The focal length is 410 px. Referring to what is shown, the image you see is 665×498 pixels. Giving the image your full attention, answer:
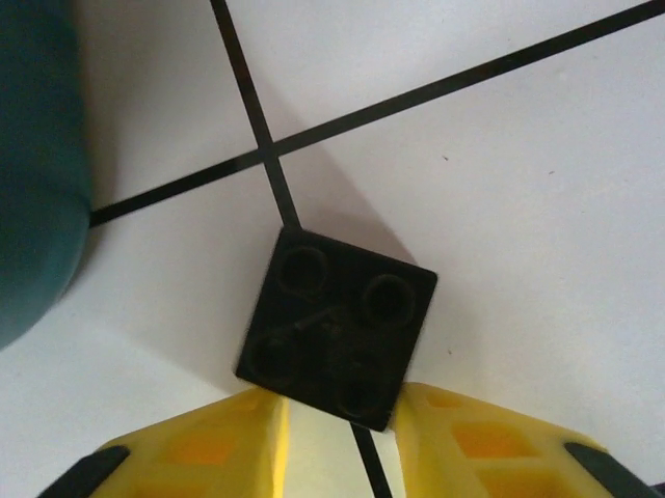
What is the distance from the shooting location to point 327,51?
0.330 ft

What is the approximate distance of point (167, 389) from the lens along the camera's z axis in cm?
10.1

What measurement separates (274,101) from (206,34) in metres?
0.026

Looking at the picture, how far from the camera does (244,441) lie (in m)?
0.065

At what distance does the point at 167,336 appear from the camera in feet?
0.333

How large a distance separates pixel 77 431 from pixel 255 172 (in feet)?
0.260

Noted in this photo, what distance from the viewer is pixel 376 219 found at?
0.097 metres

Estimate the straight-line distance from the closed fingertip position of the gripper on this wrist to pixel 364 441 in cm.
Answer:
1.1

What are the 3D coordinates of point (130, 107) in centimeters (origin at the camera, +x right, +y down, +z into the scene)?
(-5.2, -3.8, 10.6)

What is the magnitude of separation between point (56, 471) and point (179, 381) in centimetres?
4.0

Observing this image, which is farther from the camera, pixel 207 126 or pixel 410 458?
pixel 207 126

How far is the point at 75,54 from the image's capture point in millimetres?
103

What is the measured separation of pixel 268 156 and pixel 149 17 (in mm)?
50

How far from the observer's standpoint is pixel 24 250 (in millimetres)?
78

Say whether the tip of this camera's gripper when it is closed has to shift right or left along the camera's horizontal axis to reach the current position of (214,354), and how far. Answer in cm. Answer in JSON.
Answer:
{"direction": "left", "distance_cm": 3.1}

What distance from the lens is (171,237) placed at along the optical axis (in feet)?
0.337

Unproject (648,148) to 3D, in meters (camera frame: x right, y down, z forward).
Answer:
(0.071, -0.023, 0.091)

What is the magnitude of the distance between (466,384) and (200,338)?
0.209 ft

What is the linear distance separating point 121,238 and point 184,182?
0.022m

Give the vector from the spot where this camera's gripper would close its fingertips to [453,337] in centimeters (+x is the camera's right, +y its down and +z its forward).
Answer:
(2.6, -1.5, 0.0)

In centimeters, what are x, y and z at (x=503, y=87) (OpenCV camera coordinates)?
(4.0, -3.9, 9.5)

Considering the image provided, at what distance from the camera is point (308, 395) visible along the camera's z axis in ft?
0.287
